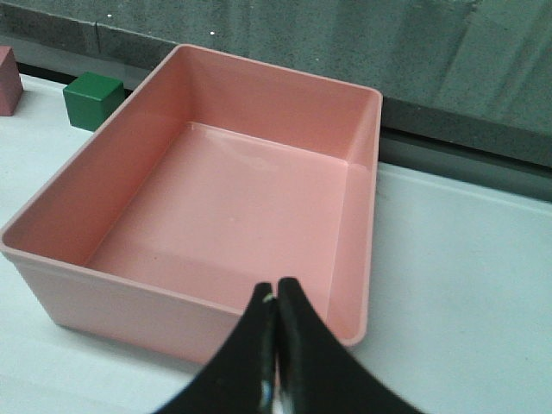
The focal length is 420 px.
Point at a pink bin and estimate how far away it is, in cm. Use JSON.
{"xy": [227, 180], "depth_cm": 48.3}
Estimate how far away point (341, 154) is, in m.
0.541
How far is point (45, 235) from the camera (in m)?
0.313
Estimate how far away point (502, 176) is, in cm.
53.9
